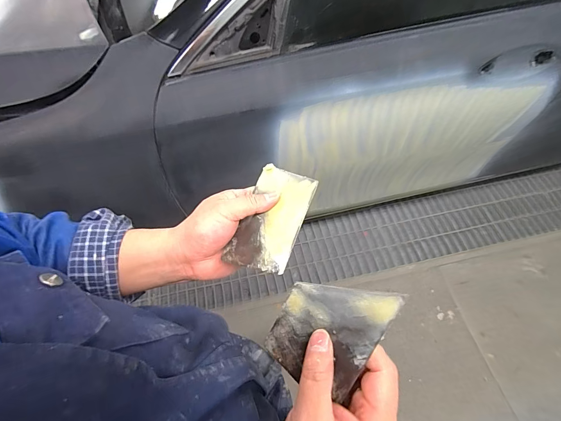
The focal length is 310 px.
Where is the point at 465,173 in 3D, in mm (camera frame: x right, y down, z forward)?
(676, -137, 1155)

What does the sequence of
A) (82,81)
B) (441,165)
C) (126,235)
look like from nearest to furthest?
(126,235)
(82,81)
(441,165)

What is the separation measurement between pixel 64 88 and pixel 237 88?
0.37m

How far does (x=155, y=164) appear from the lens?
0.77 metres

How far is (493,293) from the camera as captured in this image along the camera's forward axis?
1402mm

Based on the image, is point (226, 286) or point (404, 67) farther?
point (226, 286)

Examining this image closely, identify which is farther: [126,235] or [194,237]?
[126,235]

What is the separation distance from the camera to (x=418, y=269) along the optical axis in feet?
4.69

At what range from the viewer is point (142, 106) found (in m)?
0.70

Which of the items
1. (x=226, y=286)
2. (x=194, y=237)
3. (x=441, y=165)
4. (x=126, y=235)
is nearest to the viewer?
(x=194, y=237)

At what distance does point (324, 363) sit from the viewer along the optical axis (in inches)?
8.41

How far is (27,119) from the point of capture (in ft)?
2.21

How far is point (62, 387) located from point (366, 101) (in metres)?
0.79

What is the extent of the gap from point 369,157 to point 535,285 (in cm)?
110.3

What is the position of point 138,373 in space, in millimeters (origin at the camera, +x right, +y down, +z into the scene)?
(-84, 96, 182)

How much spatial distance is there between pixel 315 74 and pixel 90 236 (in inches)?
23.46

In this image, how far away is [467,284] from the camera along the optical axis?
1.40 meters

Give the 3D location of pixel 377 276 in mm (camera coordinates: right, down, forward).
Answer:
(427, 292, 1396)

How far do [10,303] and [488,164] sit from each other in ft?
4.46

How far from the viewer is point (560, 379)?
1.21 metres

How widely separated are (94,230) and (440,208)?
1637 millimetres

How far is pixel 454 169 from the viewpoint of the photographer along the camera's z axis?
1.12 m
